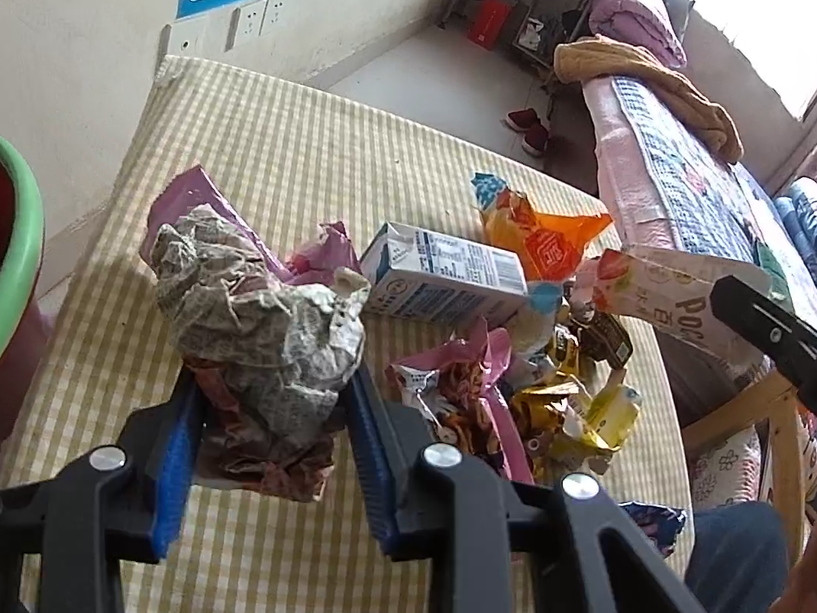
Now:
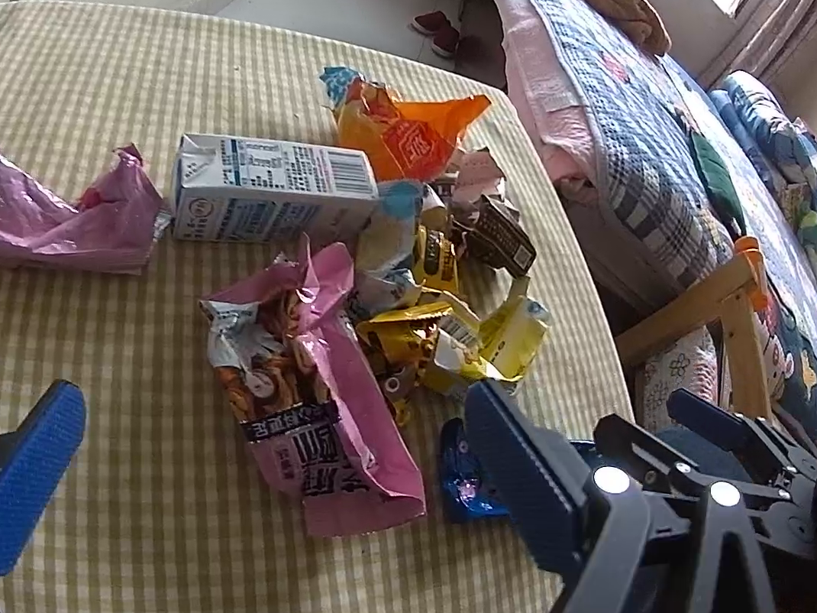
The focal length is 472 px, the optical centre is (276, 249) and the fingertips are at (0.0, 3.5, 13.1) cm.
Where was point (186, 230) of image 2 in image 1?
[375, 303]
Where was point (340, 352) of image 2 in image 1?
[499, 416]
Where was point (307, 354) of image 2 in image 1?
[485, 413]
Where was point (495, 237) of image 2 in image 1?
[606, 334]
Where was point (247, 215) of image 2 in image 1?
[429, 297]
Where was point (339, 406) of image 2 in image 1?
[504, 456]
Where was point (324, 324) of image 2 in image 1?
[489, 392]
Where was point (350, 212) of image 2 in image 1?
[505, 304]
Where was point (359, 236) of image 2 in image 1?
[506, 323]
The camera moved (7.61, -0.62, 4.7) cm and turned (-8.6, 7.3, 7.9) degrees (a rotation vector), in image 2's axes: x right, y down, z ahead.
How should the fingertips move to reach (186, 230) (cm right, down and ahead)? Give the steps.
In image 1: (375, 303)
Lens distortion: small
Without the rotation = (375, 303) rotated by (8.6, -7.3, -7.9) degrees = (315, 222)
Parallax in x = 315 - 186 = 129 px
Pixels from centre = 315 - 276 = 39 px
Depth = (focal length * move right - pixels from centre * move ahead) / parallax = (472 * 7.61 - 39 * 4.7) / 129 = (3591.92 - 183.3) / 129 = 3408.62 / 129 = 26.4 cm
Right of the camera = (x - centre x) * depth / focal length = (186 - 276) * 26.4 / 472 = -5.0 cm
Down from the camera = (y - centre y) * depth / focal length = (230 - 249) * 26.4 / 472 = -1.1 cm
Offset = (right, down, depth) - fingertips = (-5.0, -1.1, 26.4) - (0.0, 3.5, 13.1) = (-5.0, -4.6, 13.3) cm
Between the fingers? no
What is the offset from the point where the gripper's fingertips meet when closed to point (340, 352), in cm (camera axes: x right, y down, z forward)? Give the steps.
In image 1: (499, 416)
Lens distortion: too large to triangulate
Depth by eye ~ 22.1 cm
Right of the camera = (x - centre x) * depth / focal length = (340 - 276) * 22.1 / 472 = 3.0 cm
Down from the camera = (y - centre y) * depth / focal length = (352 - 249) * 22.1 / 472 = 4.8 cm
Offset = (right, down, depth) - fingertips = (3.0, 4.8, 22.1) - (0.0, 3.5, 13.1) = (3.0, 1.3, 9.0) cm
Between the fingers? no
